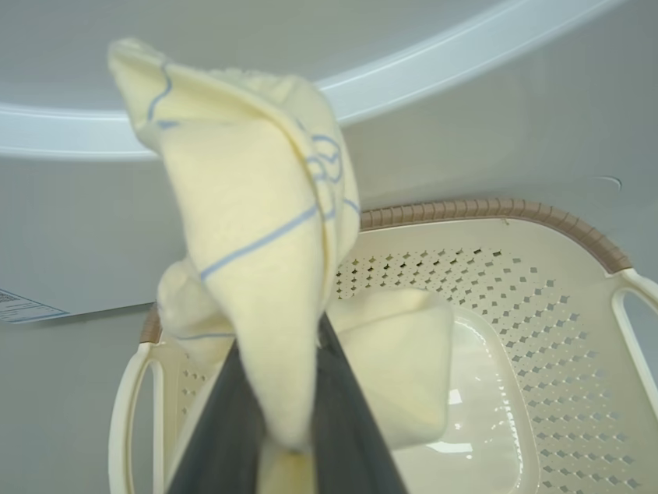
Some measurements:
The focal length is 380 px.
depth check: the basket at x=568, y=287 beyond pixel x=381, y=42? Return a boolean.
True
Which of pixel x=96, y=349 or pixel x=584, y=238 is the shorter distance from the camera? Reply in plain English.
Pixel x=584, y=238.
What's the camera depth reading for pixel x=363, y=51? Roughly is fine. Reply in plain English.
About 16 centimetres.
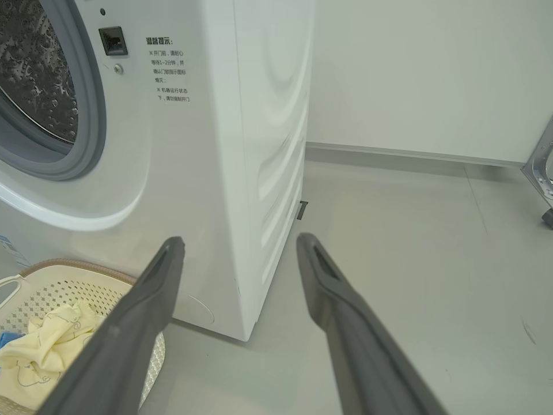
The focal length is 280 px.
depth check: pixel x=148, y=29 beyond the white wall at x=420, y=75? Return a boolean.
False
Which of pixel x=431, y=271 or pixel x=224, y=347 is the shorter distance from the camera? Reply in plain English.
Pixel x=224, y=347.
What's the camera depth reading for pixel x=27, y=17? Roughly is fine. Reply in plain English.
About 44 centimetres.
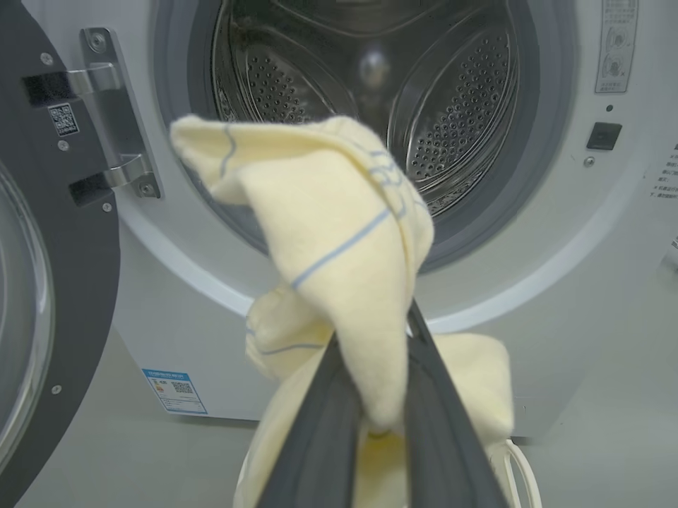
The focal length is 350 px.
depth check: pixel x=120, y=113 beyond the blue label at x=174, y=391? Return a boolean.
False
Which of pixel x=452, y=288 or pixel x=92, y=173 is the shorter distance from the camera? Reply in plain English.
Pixel x=92, y=173.
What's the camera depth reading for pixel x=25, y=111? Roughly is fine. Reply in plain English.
About 23 centimetres.
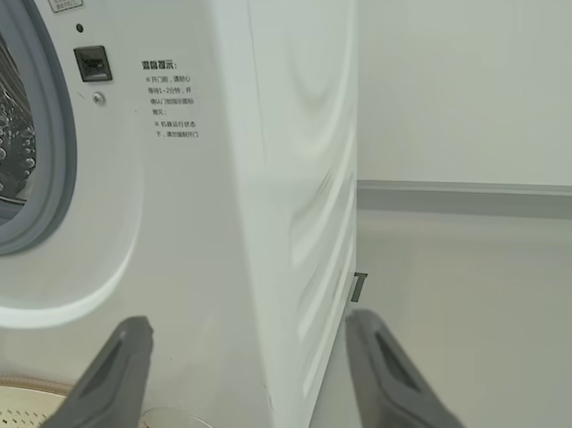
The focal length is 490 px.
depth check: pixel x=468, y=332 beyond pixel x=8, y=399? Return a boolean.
True
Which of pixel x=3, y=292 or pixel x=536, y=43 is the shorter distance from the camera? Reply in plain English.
Pixel x=3, y=292.
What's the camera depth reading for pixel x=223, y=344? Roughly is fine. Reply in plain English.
About 41 centimetres.
